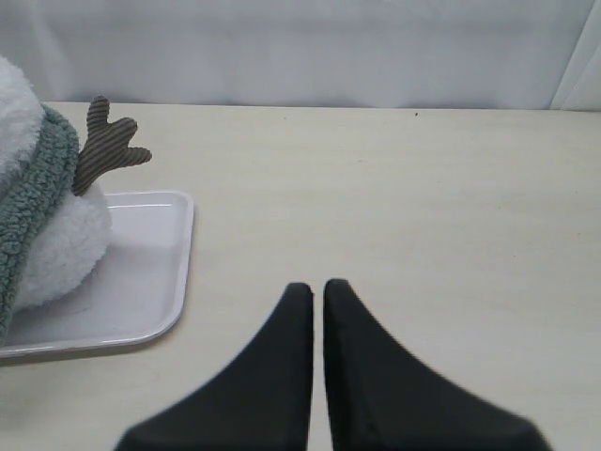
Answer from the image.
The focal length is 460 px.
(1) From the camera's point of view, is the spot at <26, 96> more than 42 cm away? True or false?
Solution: False
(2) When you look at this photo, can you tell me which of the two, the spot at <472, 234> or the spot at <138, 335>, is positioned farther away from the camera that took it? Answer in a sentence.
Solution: Of the spot at <472, 234> and the spot at <138, 335>, the more remote from the camera is the spot at <472, 234>.
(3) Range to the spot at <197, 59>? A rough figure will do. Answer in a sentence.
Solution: In this image, the depth of the spot at <197, 59> is roughly 67 cm.
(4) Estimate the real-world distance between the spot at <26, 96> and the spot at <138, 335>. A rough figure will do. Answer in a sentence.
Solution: The estimated distance from the spot at <138, 335> to the spot at <26, 96> is 18 cm.
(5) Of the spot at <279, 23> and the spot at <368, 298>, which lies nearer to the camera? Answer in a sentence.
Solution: Between the spot at <279, 23> and the spot at <368, 298>, the lens is nearest to the spot at <368, 298>.
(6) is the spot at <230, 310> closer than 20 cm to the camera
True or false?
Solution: False
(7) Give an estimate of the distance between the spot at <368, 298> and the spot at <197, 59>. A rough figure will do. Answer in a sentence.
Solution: From the spot at <368, 298> to the spot at <197, 59> it is 46 cm.
